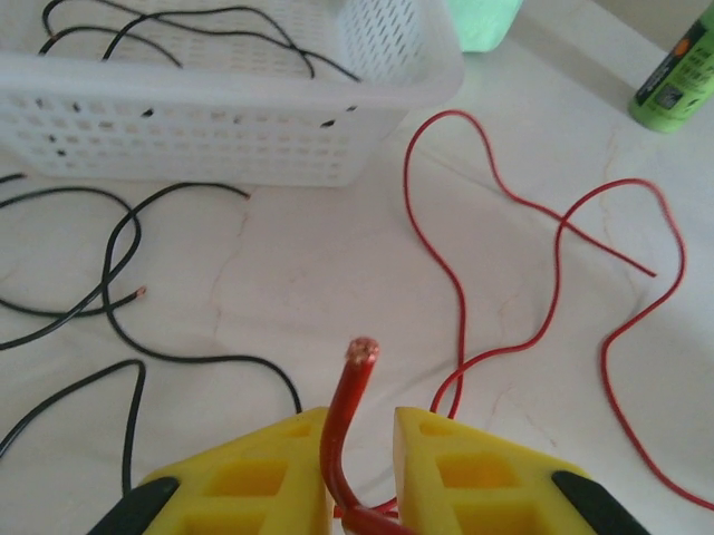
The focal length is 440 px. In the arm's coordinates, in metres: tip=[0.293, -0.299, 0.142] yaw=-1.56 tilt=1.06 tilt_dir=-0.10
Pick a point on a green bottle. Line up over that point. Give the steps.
Green bottle: pixel (676, 77)
Where the gripper would land: (310, 499)
Gap right in the image ≈ 0.282 m
Gap up in the image ≈ 0.311 m
Image right, in the arm's axes = (cos(yaw), sin(yaw)) = (cos(-1.56), sin(-1.56)) = (0.011, -1.000)
Image up, in the arm's axes = (-sin(yaw), cos(yaw)) = (1.000, 0.011)
Move = gap right * image right + gap up * image up = 0.282 * (0.011, -1.000) + 0.311 * (1.000, 0.011) = (0.314, -0.279) m
Goal = tip + move = (0.293, -0.299) + (0.314, -0.279) = (0.607, -0.578) m
Length of the move = sqrt(0.314^2 + (-0.279)^2) = 0.420 m
Lined up already (within 0.02 m)? 0.420 >= 0.02, so no
